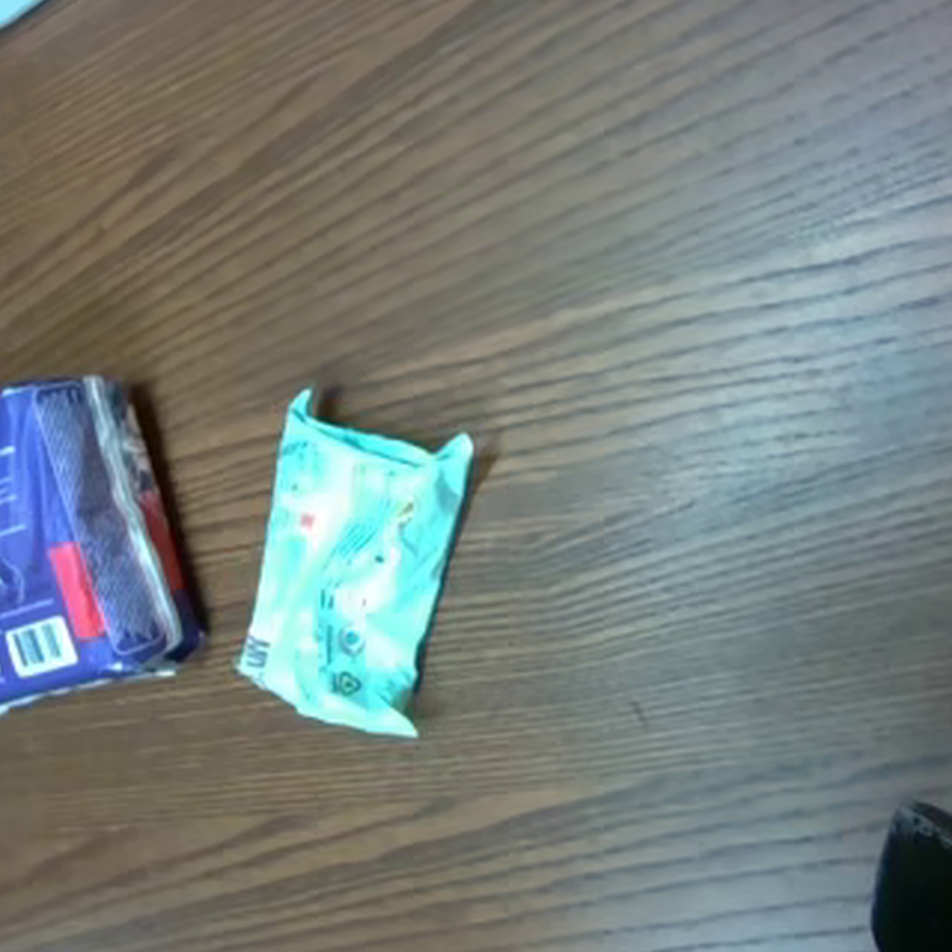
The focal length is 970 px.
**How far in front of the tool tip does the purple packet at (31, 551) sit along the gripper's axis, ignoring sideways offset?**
Roughly 0.263 m

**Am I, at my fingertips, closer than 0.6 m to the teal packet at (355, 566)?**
Yes

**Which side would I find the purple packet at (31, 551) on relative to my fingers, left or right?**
Left

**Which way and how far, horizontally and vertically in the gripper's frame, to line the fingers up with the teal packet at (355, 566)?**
Left: 0.019 m; down: 0.093 m

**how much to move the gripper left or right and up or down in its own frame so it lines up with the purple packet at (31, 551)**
Left: 0.148 m; down: 0.104 m

